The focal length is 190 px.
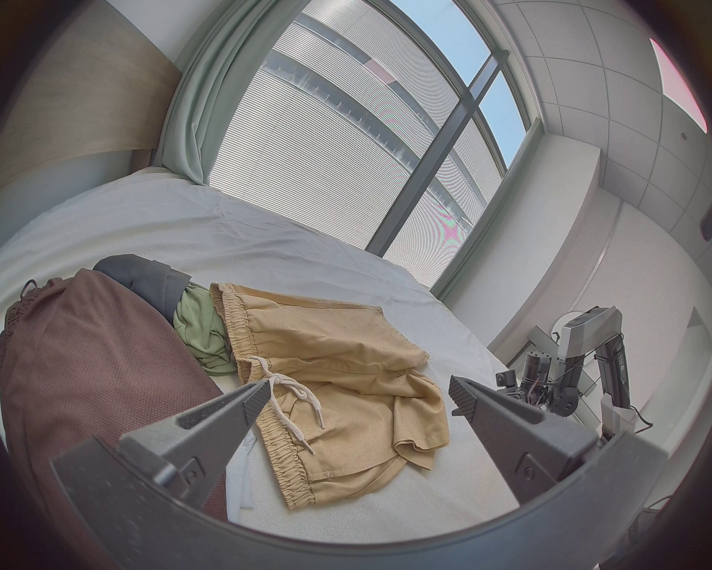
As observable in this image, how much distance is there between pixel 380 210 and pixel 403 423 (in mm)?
1484

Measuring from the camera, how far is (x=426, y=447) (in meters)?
0.24

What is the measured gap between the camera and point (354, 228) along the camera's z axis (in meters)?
1.47

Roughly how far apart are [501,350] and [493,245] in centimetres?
134.4

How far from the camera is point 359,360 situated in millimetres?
293

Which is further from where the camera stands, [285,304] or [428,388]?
[285,304]

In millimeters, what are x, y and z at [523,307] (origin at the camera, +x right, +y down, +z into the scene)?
(1751, 229, 1590)

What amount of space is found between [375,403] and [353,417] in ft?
0.19

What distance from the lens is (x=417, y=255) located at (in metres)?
1.80

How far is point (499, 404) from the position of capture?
0.06 metres

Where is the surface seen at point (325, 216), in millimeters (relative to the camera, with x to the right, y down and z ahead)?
(-211, -485, 1291)

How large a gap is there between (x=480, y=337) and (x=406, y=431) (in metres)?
1.99

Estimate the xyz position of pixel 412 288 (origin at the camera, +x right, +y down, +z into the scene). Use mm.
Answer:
(370, 17, 1215)

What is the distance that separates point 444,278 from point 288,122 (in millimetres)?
1970

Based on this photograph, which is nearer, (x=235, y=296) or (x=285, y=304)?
(x=235, y=296)

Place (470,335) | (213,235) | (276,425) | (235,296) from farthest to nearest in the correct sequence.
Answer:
(470,335) > (213,235) > (235,296) > (276,425)

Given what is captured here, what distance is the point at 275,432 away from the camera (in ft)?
0.55

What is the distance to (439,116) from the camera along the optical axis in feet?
3.83

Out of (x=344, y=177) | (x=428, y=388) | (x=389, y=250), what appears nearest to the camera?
(x=428, y=388)

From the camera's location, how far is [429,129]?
1.21 m

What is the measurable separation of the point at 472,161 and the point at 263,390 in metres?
2.19

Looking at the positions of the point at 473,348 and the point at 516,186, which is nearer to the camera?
the point at 473,348

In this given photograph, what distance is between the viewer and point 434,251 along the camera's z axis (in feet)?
6.15
